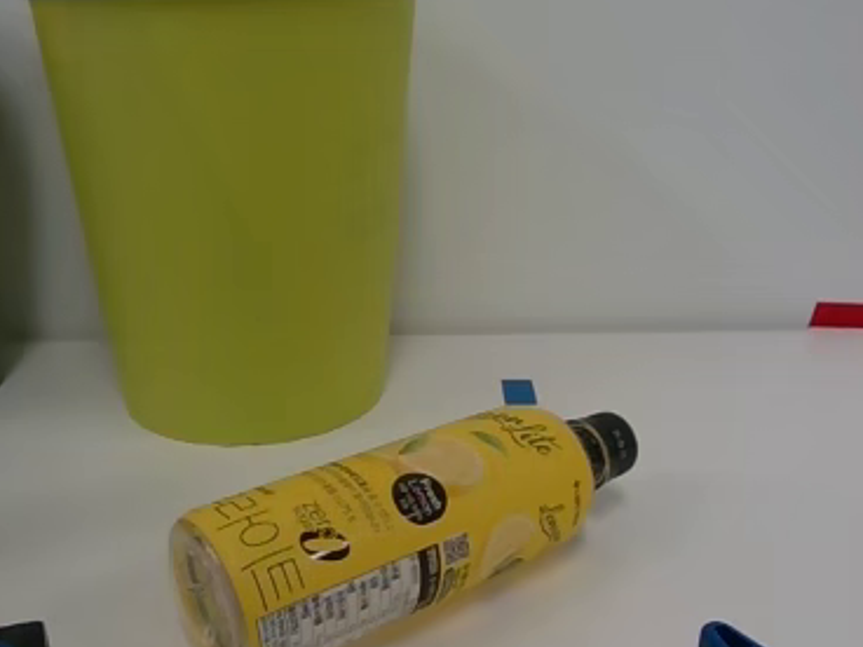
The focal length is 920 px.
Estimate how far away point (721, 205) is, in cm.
61.5
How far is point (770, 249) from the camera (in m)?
0.628
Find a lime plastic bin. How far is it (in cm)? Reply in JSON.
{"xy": [238, 200], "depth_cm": 43.1}
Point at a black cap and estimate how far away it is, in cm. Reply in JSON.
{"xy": [613, 446], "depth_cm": 40.2}
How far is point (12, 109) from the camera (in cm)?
58.4
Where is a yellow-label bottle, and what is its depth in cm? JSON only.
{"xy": [256, 587], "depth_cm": 29.2}
